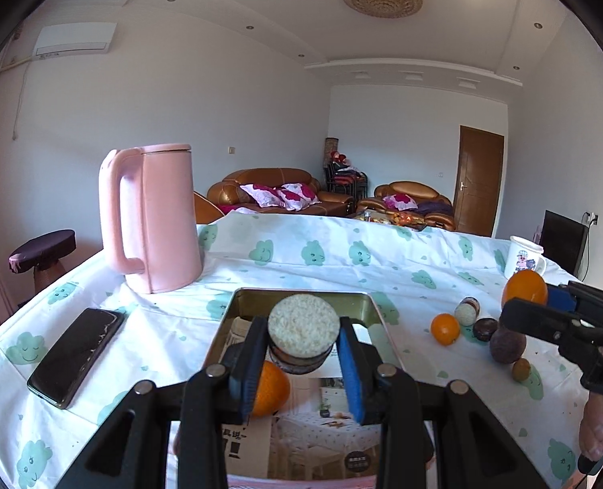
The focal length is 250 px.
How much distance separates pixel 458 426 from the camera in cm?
4.3

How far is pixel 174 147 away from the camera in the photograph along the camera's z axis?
0.949ft

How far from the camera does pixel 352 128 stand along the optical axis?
14.416 feet

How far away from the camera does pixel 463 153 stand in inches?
135.73

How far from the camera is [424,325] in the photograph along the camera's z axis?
0.276 meters

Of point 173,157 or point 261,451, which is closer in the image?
point 261,451

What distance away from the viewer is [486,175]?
10.848 ft

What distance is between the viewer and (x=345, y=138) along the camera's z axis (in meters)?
4.519

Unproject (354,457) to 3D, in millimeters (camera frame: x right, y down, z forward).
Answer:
(37, 146, 119)

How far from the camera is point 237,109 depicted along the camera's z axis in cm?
270.4

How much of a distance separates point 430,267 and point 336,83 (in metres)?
5.040

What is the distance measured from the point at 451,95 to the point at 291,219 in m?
4.729

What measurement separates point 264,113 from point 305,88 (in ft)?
4.045

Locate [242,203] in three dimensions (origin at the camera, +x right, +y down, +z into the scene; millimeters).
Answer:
(-617, -430, 2510)

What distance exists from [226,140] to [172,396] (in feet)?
10.095

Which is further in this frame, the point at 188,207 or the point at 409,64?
the point at 409,64

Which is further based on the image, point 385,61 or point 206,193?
point 385,61

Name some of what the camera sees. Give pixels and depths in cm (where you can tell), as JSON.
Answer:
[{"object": "tin box", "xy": [372, 304], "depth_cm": 24.3}, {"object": "white cloth", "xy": [308, 268]}]
